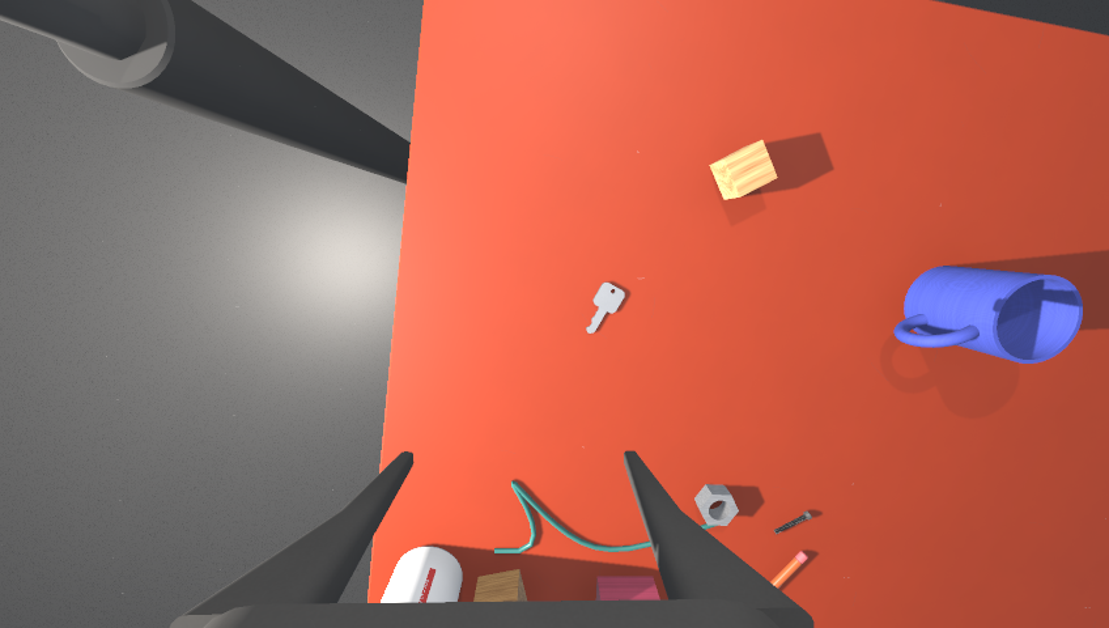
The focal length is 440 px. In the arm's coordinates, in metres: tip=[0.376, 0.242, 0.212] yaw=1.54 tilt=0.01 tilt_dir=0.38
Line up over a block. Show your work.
Block: pixel (501, 588)
Spot straight below the gripper: (533, 325)
Gap right in the image ≈ -0.029 m
Gap up in the image ≈ -0.253 m
Image right, in the arm's axes = (cos(yaw), sin(yaw)) = (cos(1.54), sin(1.54)) = (0.031, 1.000)
Image up, in the arm's axes = (-sin(yaw), cos(yaw)) = (-1.000, 0.031)
Move = gap right × image right + gap up × image up = -0.029 × (0.031, 1.000) + (-0.253) × (-1.000, 0.031) = (0.252, -0.037) m
Target = tip + move = (0.376, 0.242) + (0.252, -0.037) = (0.628, 0.205) m
Distance to move = √(0.252² + (-0.037)²) = 0.255 m
Lined up to begin with (within 0.02 m)? 0.255 ≥ 0.02, so no
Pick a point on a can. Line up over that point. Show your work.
Can: pixel (425, 577)
Spot straight below the gripper: (533, 325)
Gap right in the image ≈ -0.094 m
Gap up in the image ≈ -0.220 m
Image right, in the arm's axes = (cos(yaw), sin(yaw)) = (cos(1.54), sin(1.54)) = (0.031, 1.000)
Image up, in the arm's axes = (-sin(yaw), cos(yaw)) = (-1.000, 0.031)
Move = gap right × image right + gap up × image up = -0.094 × (0.031, 1.000) + (-0.220) × (-1.000, 0.031) = (0.217, -0.101) m
Target = tip + move = (0.376, 0.242) + (0.217, -0.101) = (0.593, 0.141) m
Distance to move = √(0.217² + (-0.101)²) = 0.239 m
Lined up to begin with (within 0.02 m)? 0.239 ≥ 0.02, so no
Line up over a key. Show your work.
Key: pixel (604, 304)
Spot straight below the gripper: (533, 325)
Gap right in the image ≈ 0.063 m
Gap up in the image ≈ 0.020 m
Image right, in the arm's axes = (cos(yaw), sin(yaw)) = (cos(1.54), sin(1.54)) = (0.031, 1.000)
Image up, in the arm's axes = (-sin(yaw), cos(yaw)) = (-1.000, 0.031)
Move = gap right × image right + gap up × image up = 0.063 × (0.031, 1.000) + 0.020 × (-1.000, 0.031) = (-0.018, 0.064) m
Target = tip + move = (0.376, 0.242) + (-0.018, 0.064) = (0.358, 0.306) m
Distance to move = √((-0.018)² + 0.064²) = 0.066 m
Lined up to begin with (within 0.02 m)? 0.066 ≥ 0.02, so no
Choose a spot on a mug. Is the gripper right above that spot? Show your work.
Mug: pixel (978, 305)
Spot straight below the gripper: (533, 325)
Gap right in the image ≈ 0.336 m
Gap up in the image ≈ 0.030 m
Image right, in the arm's axes = (cos(yaw), sin(yaw)) = (cos(1.54), sin(1.54)) = (0.031, 1.000)
Image up, in the arm's axes = (-sin(yaw), cos(yaw)) = (-1.000, 0.031)
Move = gap right × image right + gap up × image up = 0.336 × (0.031, 1.000) + 0.030 × (-1.000, 0.031) = (-0.020, 0.337) m
Target = tip + move = (0.376, 0.242) + (-0.020, 0.337) = (0.356, 0.579) m
Distance to move = √((-0.020)² + 0.337²) = 0.338 m
Lined up (within 0.02 m)? 0.338 ≥ 0.02, so no
